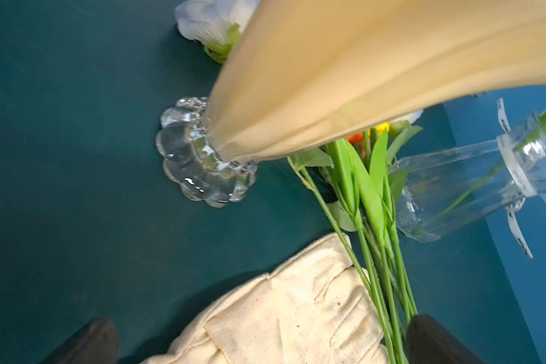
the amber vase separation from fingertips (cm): 10.5
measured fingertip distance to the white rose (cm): 21.2
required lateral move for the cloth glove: right
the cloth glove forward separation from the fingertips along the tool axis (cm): 7.6
